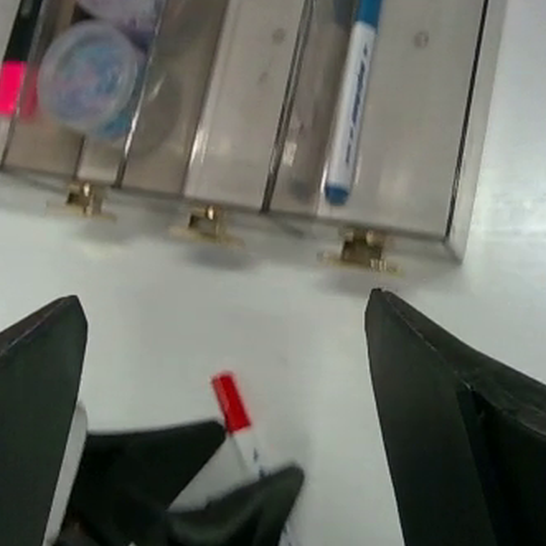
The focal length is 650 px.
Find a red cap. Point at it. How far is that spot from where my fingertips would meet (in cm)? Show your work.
Where the fingertips would meet: at (224, 308), depth ≈ 14.9 cm
Red cap: at (231, 404), depth ≈ 33.5 cm
Forward = object depth − fingertip depth = 33.5 − 14.9 = 18.6 cm
Right of the fingertips ≈ -0.3 cm
Down from the fingertips ≈ 7.4 cm
Straight-line distance = √(forward² + right² + down²) = √(18.6² + (-0.3)² + 7.4²) = 20.0 cm
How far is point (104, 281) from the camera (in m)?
0.383
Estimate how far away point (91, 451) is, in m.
0.272
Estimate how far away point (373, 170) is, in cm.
32.9
